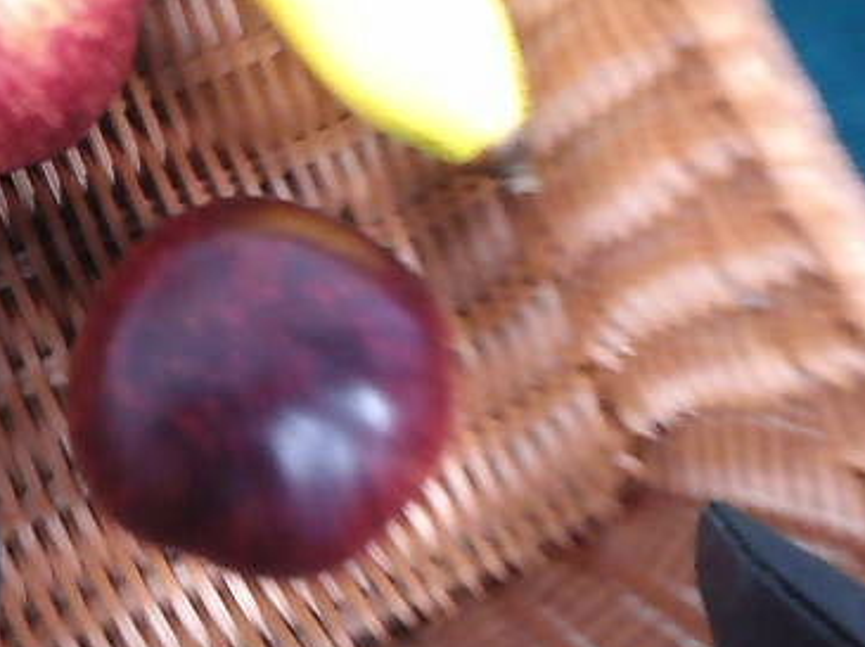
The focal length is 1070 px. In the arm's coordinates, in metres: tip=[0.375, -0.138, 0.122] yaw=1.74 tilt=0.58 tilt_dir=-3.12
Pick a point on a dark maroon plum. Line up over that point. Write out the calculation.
Dark maroon plum: pixel (264, 361)
Going straight down, the gripper lands at: (335, 533)
Offset right in the image ≈ -0.011 m
Offset up in the image ≈ 0.024 m
Image right, in the arm's axes = (cos(yaw), sin(yaw)) = (cos(1.74), sin(1.74)) = (-0.168, 0.986)
Image up, in the arm's axes = (-sin(yaw), cos(yaw)) = (-0.986, -0.168)
Move = offset right × image right + offset up × image up = -0.011 × (-0.168, 0.986) + 0.024 × (-0.986, -0.168) = (-0.022, -0.015) m
Target = tip + move = (0.375, -0.138) + (-0.022, -0.015) = (0.353, -0.153) m
Distance to move = √((-0.022)² + (-0.015)²) = 0.027 m
Lined up already (within 0.02 m)? 0.027 ≥ 0.02, so no
